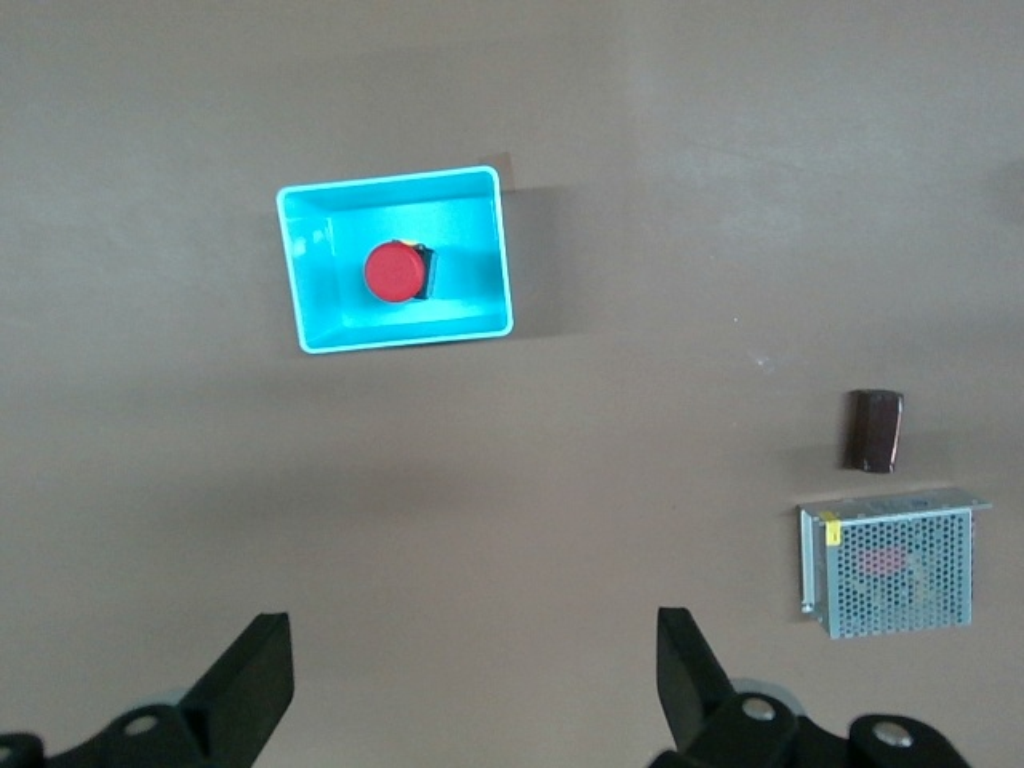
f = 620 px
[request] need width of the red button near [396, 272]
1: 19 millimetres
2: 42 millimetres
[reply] 2
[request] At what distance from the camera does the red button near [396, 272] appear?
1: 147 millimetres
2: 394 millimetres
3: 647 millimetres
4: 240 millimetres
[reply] 2
